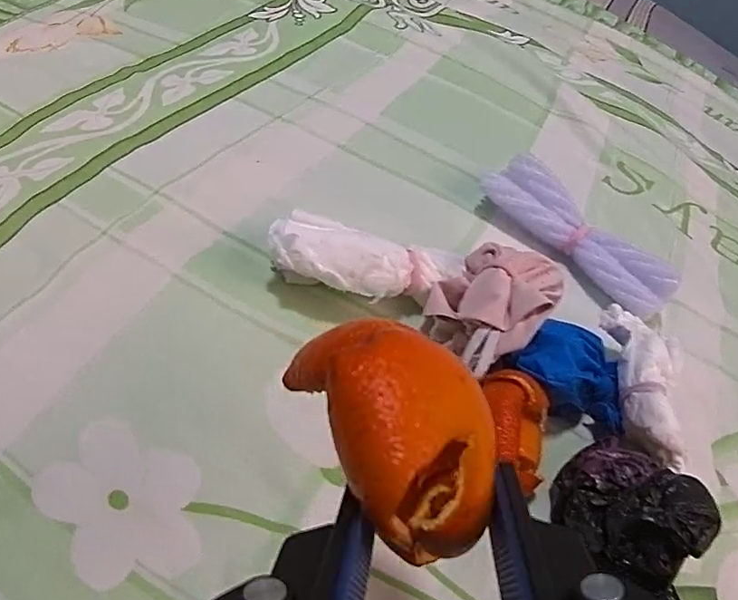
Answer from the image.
point 161,343 vs point 486,3, which is further away
Reply in plain English.
Seen from the camera, of point 161,343 and point 486,3 the further one is point 486,3.
How far from the camera would you say point 439,101 is? Round it. Reply in plain English.
The image puts point 439,101 at a depth of 48 cm.
Please report the distance between the lens and point 685,555. Round it. Reply in plain English.
Point 685,555 appears at a camera distance of 18 cm.
I'd like to know which is nearer the camera: point 284,420 or point 76,72. Reply in plain English.
In the comparison between point 284,420 and point 76,72, the closer to the camera is point 284,420.
What's the depth of point 625,150 in this frame? Round it. Reply in plain English.
The camera sees point 625,150 at a depth of 50 cm.
